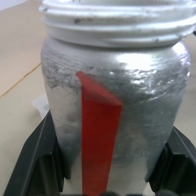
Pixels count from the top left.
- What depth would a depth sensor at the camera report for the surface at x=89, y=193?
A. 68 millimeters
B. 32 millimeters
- A
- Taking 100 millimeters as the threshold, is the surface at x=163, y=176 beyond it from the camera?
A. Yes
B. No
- B
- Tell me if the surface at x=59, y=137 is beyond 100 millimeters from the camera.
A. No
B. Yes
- A
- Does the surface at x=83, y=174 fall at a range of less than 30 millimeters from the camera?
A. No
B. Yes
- A
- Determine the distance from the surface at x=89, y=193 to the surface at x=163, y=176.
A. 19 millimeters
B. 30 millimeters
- B
